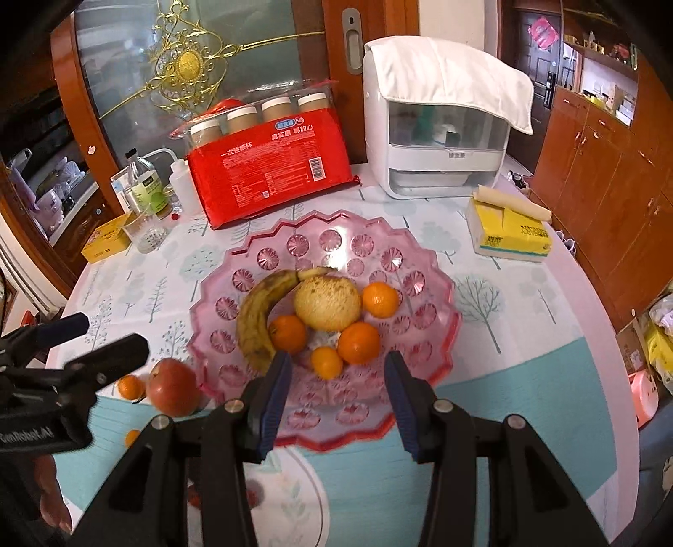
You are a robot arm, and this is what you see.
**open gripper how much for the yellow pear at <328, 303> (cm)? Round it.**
7 cm

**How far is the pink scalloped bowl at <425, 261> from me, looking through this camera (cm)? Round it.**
27 cm

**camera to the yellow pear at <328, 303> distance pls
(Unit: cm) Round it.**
25 cm

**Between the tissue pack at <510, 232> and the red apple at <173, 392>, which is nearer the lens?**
The red apple

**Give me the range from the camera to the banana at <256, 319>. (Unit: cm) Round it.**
26 cm

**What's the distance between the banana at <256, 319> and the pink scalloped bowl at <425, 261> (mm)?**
194 mm

